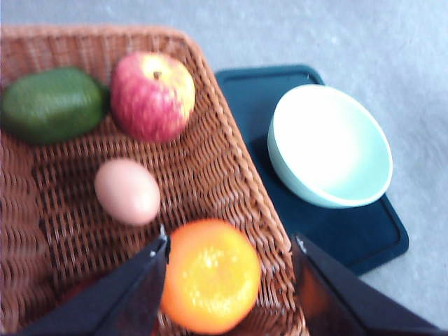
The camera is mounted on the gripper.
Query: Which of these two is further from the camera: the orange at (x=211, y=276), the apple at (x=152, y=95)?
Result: The apple is farther.
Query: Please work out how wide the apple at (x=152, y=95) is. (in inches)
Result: Roughly 3in.
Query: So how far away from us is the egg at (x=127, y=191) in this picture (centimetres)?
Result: Roughly 24cm from the viewpoint.
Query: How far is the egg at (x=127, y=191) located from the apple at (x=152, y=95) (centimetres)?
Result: About 8cm, straight-line.
